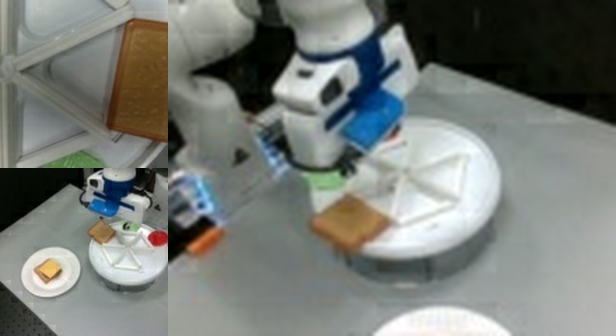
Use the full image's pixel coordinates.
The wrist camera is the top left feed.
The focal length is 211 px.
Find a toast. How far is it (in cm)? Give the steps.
Pixel: (142, 79)
Opposite edges: (137, 20), (137, 135)
Size in the image = 135 − 20 = 115 px
Actual size ≈ 8.2 cm
Depth = focal length × actual size / size in the image = 211 × 8.2 / 115 = 15.0 cm
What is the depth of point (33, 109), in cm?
17.3
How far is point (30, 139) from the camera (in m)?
0.182
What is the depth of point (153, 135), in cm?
15.8
